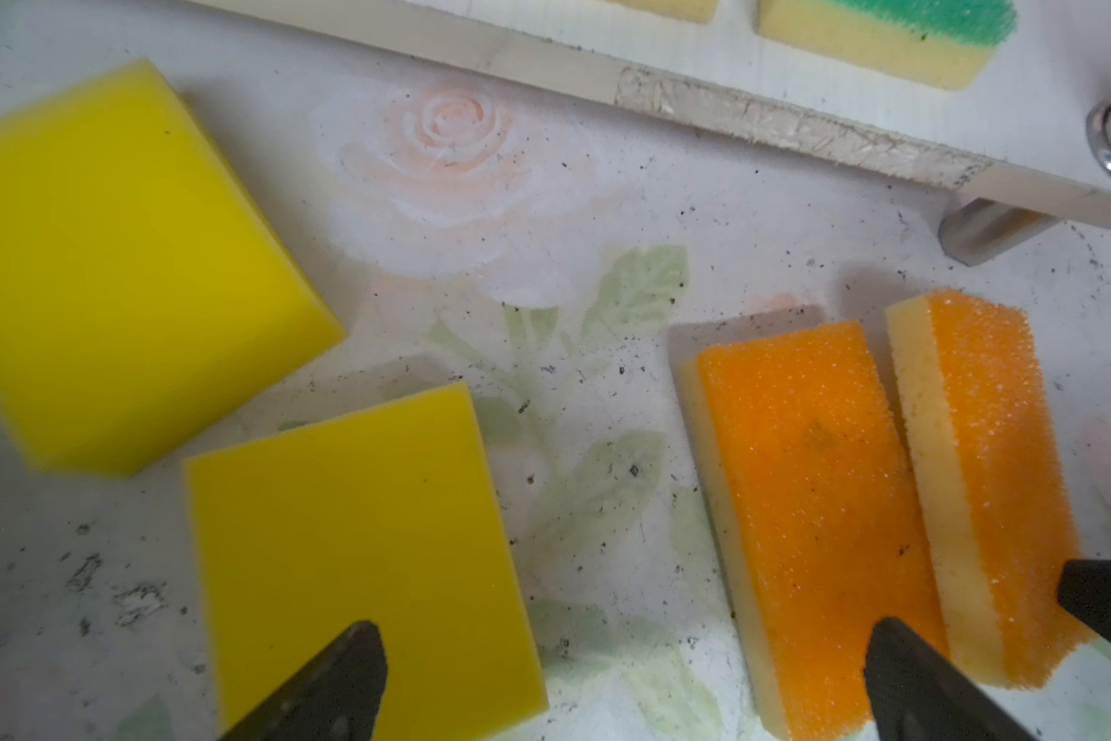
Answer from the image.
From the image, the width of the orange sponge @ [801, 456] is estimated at 72 millimeters.
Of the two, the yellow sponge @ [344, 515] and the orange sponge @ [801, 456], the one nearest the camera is the yellow sponge.
